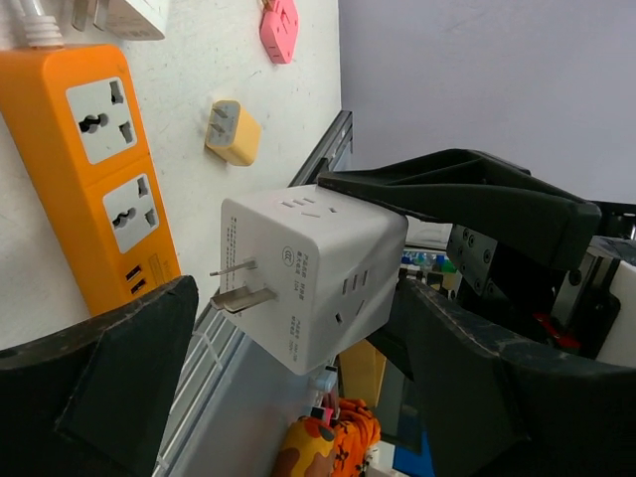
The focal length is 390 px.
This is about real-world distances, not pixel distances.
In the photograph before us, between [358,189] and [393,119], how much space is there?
2.172ft

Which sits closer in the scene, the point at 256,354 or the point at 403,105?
the point at 256,354

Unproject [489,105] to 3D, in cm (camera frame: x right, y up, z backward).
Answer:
(33.2, 25.3, -71.9)

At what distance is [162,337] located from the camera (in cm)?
11.5

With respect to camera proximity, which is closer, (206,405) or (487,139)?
(206,405)

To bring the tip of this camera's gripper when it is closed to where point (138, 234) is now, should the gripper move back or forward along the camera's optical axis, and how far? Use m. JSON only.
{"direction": "forward", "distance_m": 0.066}

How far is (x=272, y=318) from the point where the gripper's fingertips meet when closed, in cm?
1.9

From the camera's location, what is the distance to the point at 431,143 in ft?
2.614

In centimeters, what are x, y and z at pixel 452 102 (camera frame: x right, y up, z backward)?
(26.9, 26.4, -73.4)

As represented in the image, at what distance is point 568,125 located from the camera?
704mm

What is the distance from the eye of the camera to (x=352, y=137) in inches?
33.23

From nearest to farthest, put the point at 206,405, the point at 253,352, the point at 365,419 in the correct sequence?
the point at 206,405
the point at 253,352
the point at 365,419

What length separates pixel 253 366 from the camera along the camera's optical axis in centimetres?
48.2

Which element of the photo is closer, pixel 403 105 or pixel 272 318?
pixel 272 318

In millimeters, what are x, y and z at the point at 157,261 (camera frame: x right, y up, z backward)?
(-92, -12, -234)

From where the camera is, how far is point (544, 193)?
136 mm

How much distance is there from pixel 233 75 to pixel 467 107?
1.770 ft

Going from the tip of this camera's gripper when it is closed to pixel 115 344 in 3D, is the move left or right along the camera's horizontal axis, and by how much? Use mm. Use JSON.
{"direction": "left", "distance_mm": 39}

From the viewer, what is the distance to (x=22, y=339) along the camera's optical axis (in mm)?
190

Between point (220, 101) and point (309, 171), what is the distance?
28.6cm

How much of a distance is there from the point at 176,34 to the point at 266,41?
0.146 meters

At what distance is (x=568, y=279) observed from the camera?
13.5 cm

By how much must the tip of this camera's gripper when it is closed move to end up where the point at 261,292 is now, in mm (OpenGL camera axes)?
(-14, -3, -6)

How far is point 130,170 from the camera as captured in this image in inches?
7.99

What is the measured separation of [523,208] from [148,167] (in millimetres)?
185

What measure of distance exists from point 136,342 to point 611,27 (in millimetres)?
800

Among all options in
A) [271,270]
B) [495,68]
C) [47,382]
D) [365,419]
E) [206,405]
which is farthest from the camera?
[365,419]
